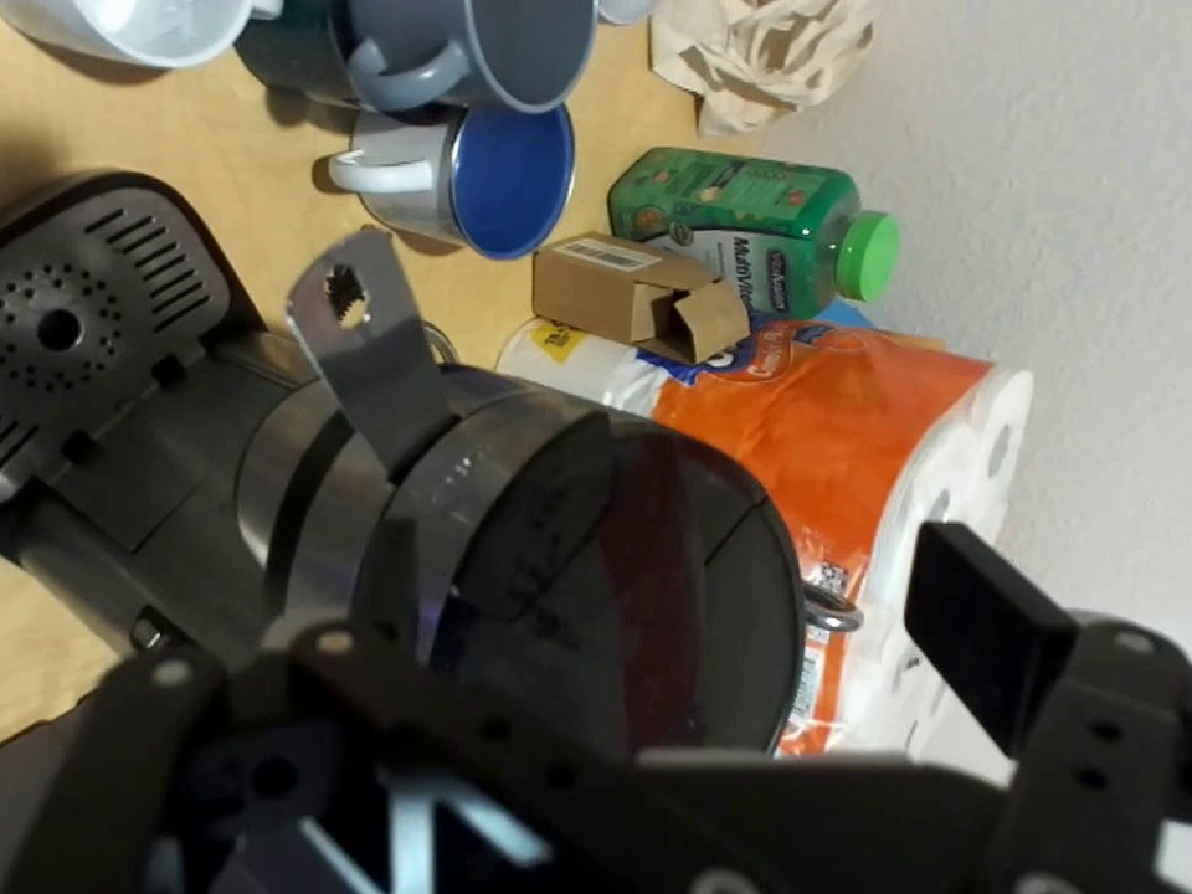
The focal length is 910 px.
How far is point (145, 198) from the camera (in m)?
0.40
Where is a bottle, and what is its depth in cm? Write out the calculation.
Location: (733, 229)
Endpoints: (608, 218), (896, 259)
Apparent size = sqrt((896 - 608)^2 + (259 - 218)^2) = 291 px
Actual size ≈ 20.3 cm
Depth = focal length * actual size / apparent size = 910 * 20.3 / 291 = 63.5 cm
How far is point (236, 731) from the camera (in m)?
0.11
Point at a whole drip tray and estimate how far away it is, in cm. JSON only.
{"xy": [56, 323], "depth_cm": 39.4}
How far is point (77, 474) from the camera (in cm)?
40.8
